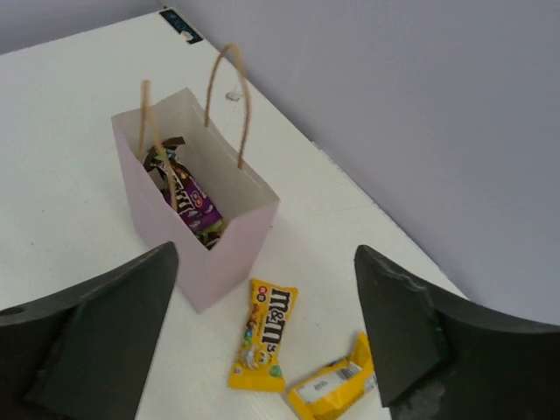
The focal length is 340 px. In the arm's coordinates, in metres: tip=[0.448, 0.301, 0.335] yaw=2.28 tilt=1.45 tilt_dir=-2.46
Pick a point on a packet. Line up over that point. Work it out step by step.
Packet: pixel (255, 372)
Spot straight below the gripper: (219, 363)
Gap right in the image ≈ 0.041 m
Gap up in the image ≈ -0.011 m
Image right, in the arm's axes = (cos(yaw), sin(yaw)) = (cos(2.28), sin(2.28)) = (-0.651, 0.759)
Image up, in the arm's axes = (-sin(yaw), cos(yaw)) = (-0.759, -0.651)
Move = gap right × image right + gap up × image up = 0.041 × (-0.651, 0.759) + (-0.011) × (-0.759, -0.651) = (-0.018, 0.038) m
Goal = tip + move = (0.448, 0.301) + (-0.018, 0.038) = (0.430, 0.339) m
Length of the move = √((-0.018)² + 0.038²) = 0.042 m
Lined up to begin with (within 0.02 m)? 0.042 ≥ 0.02, so no
